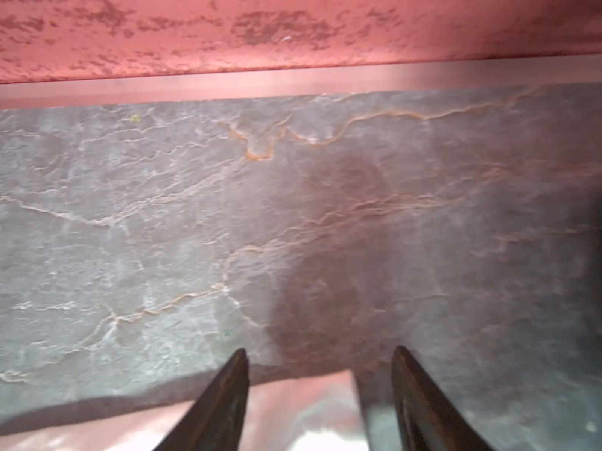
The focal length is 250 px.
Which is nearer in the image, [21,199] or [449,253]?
[449,253]

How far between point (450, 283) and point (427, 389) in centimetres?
5.2

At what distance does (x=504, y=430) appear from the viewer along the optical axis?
0.096m

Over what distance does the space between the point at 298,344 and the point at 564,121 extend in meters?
0.161

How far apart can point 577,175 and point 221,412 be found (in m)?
0.170

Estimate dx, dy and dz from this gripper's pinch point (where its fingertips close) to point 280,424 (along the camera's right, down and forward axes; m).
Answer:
(-0.013, 0.024, 0.006)

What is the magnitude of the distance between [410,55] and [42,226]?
213 mm

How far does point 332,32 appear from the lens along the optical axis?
12.9 cm

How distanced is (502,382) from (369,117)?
124 millimetres

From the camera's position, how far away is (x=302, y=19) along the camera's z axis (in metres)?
0.123

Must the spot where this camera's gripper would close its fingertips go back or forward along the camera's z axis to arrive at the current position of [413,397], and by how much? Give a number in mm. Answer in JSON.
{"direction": "back", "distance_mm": 26}

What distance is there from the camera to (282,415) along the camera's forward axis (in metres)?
0.102

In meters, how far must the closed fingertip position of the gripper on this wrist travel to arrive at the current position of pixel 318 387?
0.017

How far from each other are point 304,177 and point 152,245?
80 millimetres

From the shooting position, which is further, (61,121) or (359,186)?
(61,121)

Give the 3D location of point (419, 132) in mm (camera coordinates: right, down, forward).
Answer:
(59, -44, 122)

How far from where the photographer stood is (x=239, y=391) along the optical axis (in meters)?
0.088

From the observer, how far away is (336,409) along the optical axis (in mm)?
100

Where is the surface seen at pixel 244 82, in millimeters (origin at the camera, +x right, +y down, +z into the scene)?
(-32, -76, 145)

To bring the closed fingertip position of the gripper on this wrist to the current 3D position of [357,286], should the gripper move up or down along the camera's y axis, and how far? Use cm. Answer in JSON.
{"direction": "up", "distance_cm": 2.3}

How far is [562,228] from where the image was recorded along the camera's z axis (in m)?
0.105

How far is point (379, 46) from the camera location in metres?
0.134

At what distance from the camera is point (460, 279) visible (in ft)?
0.354

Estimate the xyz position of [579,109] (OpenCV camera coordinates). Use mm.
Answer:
(136, -53, 114)
